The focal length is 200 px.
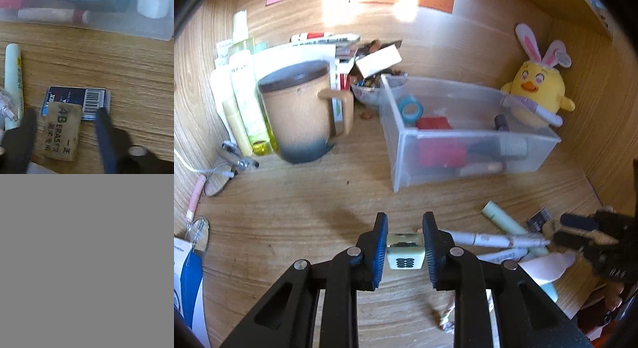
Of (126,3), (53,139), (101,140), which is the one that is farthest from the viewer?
(126,3)

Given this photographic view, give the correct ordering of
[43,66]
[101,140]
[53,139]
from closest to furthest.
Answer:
1. [101,140]
2. [53,139]
3. [43,66]

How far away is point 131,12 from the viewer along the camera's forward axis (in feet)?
0.553

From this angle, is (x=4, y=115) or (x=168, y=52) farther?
(x=168, y=52)

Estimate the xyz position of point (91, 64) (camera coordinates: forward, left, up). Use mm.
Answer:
(180, -4, 20)

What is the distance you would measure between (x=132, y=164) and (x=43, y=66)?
5.20 inches

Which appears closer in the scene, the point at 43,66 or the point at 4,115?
the point at 4,115

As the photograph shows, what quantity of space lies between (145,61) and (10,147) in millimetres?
139

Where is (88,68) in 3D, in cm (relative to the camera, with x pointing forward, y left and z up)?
(17.7, -0.2, 1.6)

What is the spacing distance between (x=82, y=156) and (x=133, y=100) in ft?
0.192

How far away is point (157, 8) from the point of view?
15.5 centimetres

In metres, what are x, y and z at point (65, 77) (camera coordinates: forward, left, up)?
(0.175, 0.019, 0.008)

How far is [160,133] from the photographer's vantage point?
139 mm

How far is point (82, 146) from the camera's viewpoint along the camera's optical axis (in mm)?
140

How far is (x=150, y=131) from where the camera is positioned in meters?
0.141

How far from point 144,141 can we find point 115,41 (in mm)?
102

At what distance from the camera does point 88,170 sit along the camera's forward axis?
130 millimetres

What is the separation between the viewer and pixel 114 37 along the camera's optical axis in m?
0.195

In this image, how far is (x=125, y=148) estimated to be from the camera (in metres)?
0.085

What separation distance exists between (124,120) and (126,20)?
94 millimetres

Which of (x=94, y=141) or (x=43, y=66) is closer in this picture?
(x=94, y=141)

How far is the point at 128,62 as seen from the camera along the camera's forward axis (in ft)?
0.580

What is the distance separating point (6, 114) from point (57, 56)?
7.9 cm
